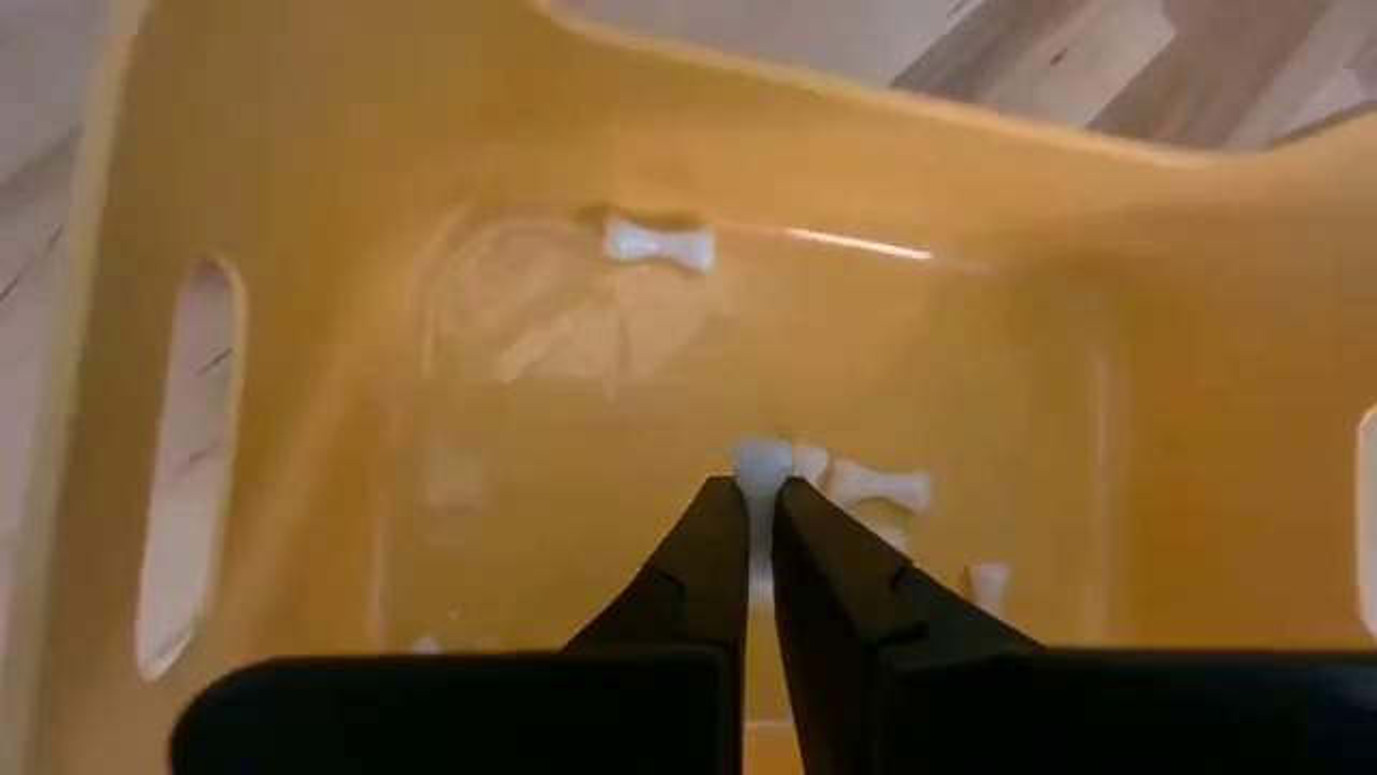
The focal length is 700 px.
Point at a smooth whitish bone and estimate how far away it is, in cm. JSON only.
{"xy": [633, 244], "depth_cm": 14.9}
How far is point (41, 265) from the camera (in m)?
0.13
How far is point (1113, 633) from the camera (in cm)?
17.4
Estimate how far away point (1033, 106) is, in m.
0.19
